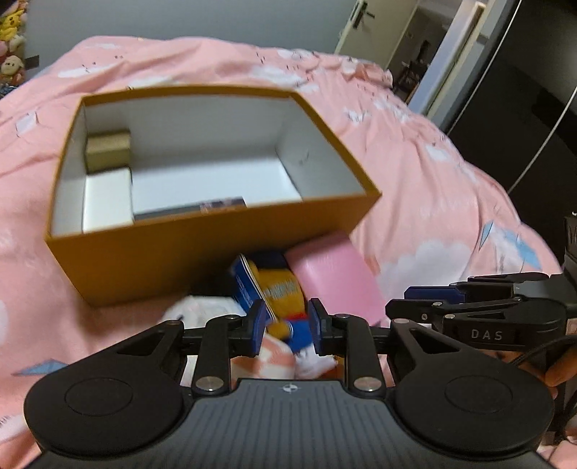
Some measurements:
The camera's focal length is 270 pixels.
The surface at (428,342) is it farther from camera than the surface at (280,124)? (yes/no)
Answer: no
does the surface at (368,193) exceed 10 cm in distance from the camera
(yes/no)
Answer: yes
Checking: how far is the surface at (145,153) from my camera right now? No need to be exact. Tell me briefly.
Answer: 33 cm from the camera.
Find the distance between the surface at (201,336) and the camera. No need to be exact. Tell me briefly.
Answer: Around 9 cm.
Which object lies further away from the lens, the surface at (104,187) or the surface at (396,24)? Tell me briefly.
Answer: the surface at (396,24)
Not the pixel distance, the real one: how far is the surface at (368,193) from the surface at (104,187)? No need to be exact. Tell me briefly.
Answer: Roughly 29 cm in a straight line.
